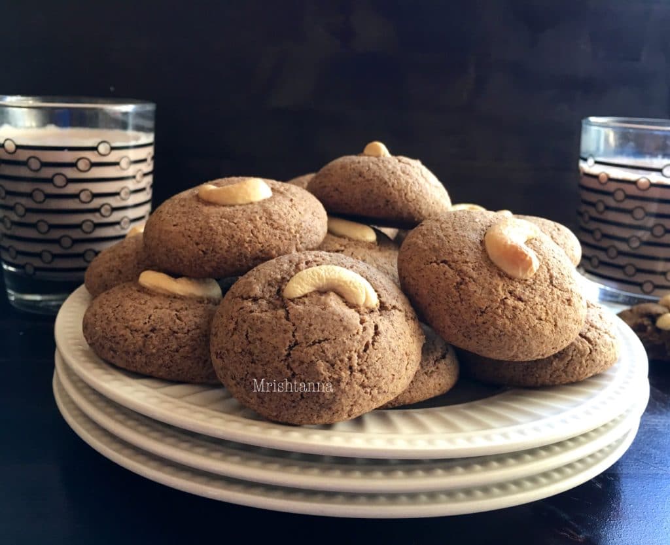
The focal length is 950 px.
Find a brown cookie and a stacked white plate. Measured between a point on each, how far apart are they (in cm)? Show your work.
Brown cookie: pixel (313, 344), depth ~ 28.9 cm
Stacked white plate: pixel (363, 447), depth ~ 27.0 cm
Difference across the image ~ 3.2 cm
Depth difference = 28.9 - 27.0 = 1.9 cm
Straight-line distance = sqrt(difference across the image**2 + depth difference**2) = sqrt(3.2**2 + 1.9**2) = 3.7 cm
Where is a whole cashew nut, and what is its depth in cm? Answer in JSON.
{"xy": [332, 283], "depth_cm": 30.4}
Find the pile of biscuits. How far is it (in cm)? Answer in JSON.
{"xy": [344, 291], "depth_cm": 30.4}
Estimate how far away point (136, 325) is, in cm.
32.3
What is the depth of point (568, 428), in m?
0.287
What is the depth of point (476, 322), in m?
0.307
